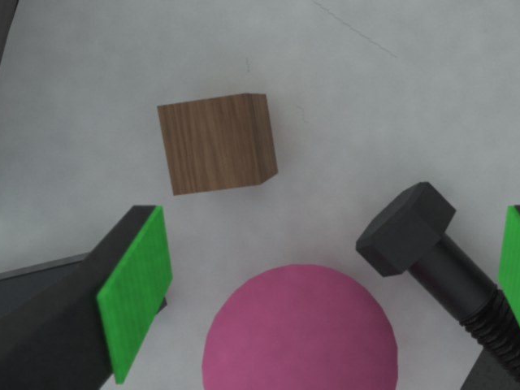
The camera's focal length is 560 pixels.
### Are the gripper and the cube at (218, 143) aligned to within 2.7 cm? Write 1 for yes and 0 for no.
0

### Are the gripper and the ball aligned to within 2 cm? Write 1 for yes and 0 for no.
0

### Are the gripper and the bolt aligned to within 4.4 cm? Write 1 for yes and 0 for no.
0

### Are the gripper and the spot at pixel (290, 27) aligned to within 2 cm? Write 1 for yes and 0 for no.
0

